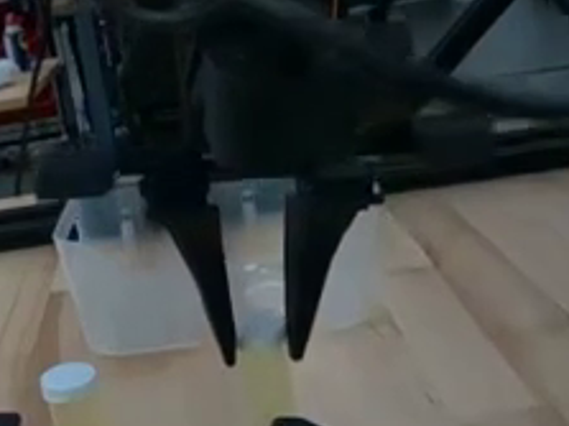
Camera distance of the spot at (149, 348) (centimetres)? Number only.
52
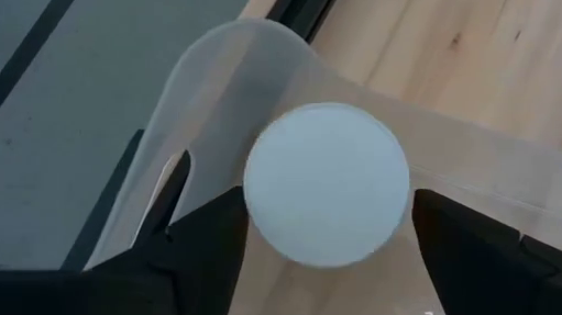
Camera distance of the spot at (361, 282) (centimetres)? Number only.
15
